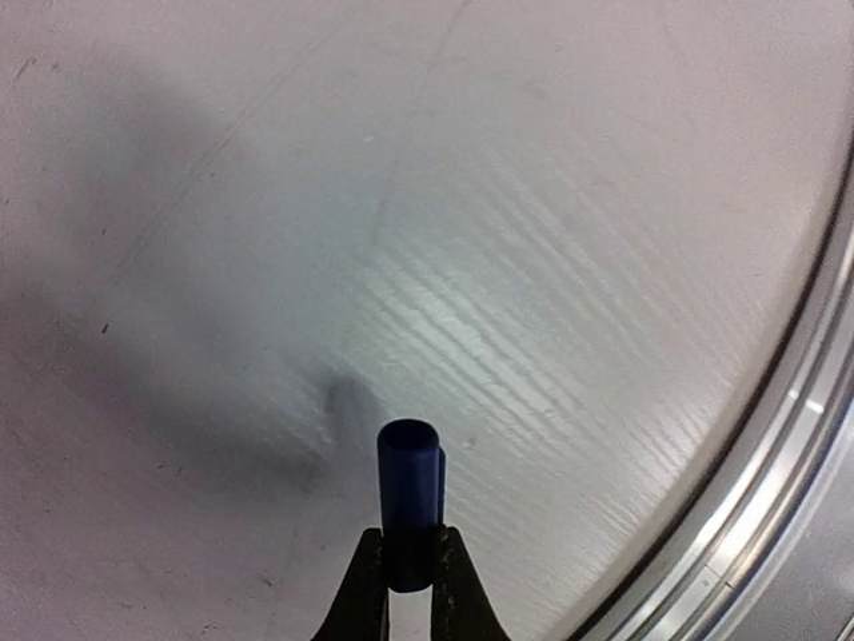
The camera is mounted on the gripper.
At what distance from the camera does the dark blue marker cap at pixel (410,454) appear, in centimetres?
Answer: About 7.5 cm
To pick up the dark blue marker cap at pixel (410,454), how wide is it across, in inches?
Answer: About 0.5 in
